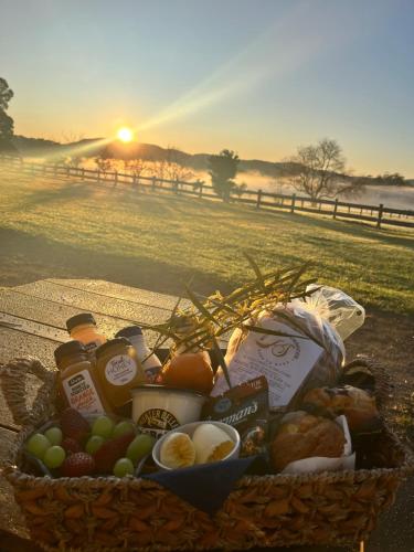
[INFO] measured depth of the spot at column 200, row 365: 45.3 in
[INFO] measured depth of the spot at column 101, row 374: 44.9 in
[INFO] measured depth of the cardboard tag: 45.5 in
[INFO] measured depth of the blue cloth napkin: 35.3 in
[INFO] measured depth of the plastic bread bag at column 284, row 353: 45.6 in
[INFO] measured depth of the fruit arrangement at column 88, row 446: 40.5 in
